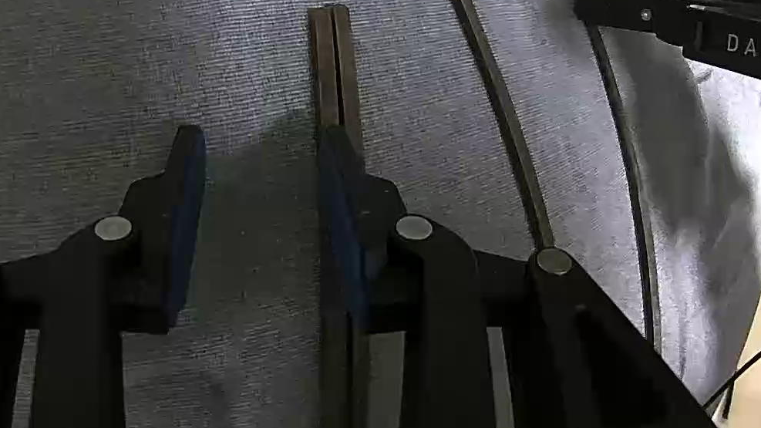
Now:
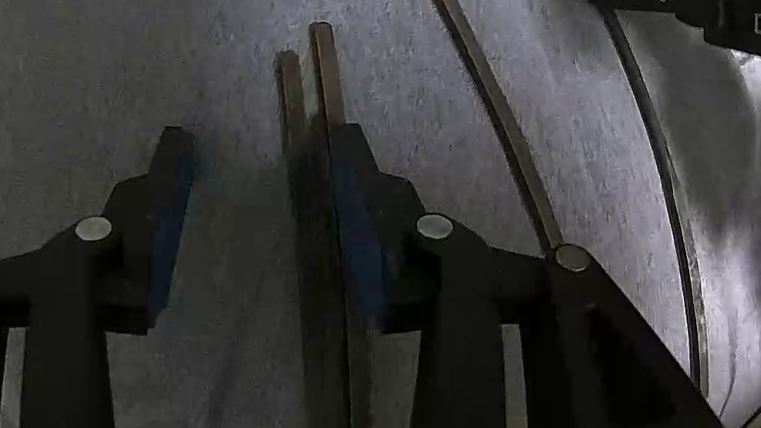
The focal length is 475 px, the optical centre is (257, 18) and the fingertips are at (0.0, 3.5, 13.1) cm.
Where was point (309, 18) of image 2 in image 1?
out of view
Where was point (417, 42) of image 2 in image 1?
[428, 17]
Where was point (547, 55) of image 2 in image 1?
[535, 47]
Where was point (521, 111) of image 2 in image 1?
[512, 90]
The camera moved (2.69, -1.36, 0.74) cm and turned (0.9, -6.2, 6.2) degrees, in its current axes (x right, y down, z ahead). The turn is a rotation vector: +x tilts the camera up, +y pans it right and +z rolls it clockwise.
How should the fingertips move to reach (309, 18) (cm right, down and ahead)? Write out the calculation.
Same point in image 1: out of view, so can't triangulate
Depth ≈ 15.0 cm
Right of the camera = (x - centre x) · depth / focal length = (309 - 257) · 15.0 / 475 = 1.6 cm
Down from the camera = (y - centre y) · depth / focal length = (18 - 18) · 15.0 / 475 = 0.0 cm
Offset = (right, down, depth) - fingertips = (1.6, 0.0, 15.0) - (0.0, 3.5, 13.1) = (1.6, -3.5, 1.9) cm
Between the fingers? no
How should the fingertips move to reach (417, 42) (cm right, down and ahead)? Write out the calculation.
Same point in image 1: (428, 17)
Lens distortion: small
Without the rotation = (428, 17) rotated by (-0.9, 6.2, -6.2) degrees = (488, 2)
Parallax in x = 488 - 417 = 71 px
Pixels from centre = 488 - 257 = 231 px
Depth = (focal length · move right - pixels from centre · move ahead) / parallax = (475 · 2.69 - 231 · 0.74) / 71 = (1277.75 - 170.94) / 71 = 1106.81 / 71 = 15.6 cm
Right of the camera ≈ 5.5 cm
Down from the camera ≈ 0.8 cm
Offset = (right, down, depth) - fingertips = (5.5, 0.8, 15.6) - (0.0, 3.5, 13.1) = (5.5, -2.7, 2.5) cm
Between the fingers? no
